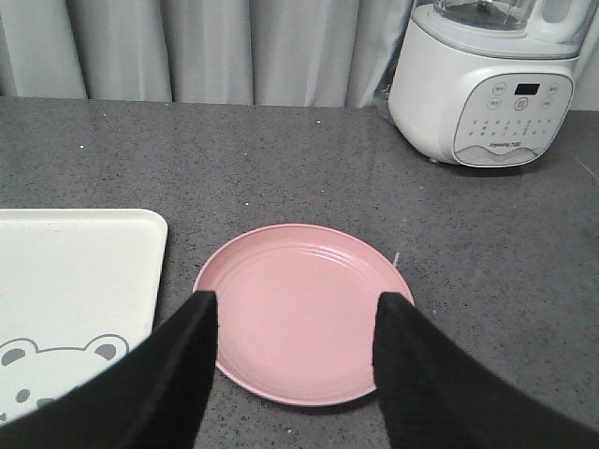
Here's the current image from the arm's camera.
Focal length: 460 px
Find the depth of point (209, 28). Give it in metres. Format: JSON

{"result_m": 0.691}

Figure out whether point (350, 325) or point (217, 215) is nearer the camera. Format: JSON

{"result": "point (350, 325)"}

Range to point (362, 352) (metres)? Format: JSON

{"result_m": 0.397}

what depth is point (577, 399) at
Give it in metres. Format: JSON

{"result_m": 0.391}

